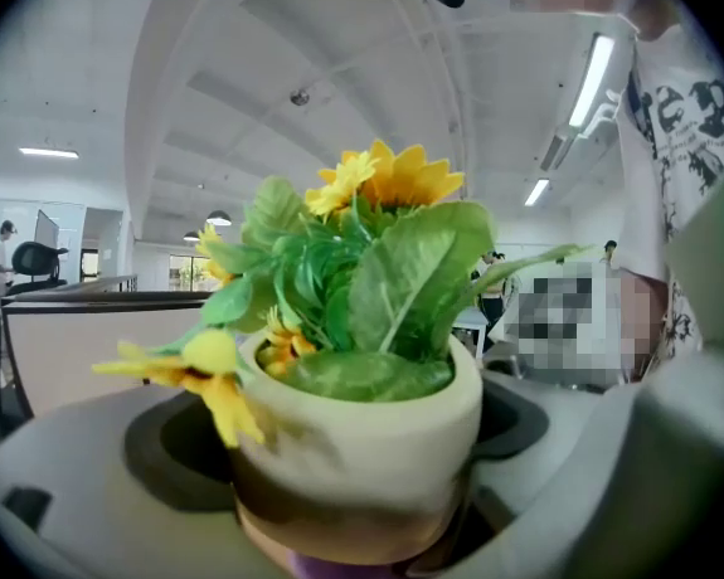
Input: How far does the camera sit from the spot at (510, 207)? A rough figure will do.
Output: 4.1 m
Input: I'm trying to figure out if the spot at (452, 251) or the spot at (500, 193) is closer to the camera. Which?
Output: the spot at (452, 251)
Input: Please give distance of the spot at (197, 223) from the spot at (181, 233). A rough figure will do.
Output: 0.6 m
